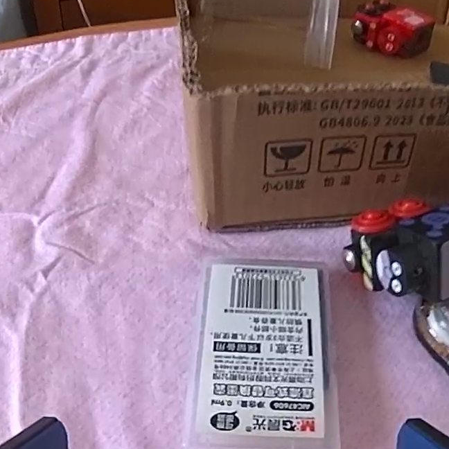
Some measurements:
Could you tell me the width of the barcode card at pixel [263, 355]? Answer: 1.9 in
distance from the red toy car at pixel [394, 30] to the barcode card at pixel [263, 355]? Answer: 10.8 in
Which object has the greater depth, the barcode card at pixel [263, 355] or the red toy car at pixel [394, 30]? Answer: the red toy car
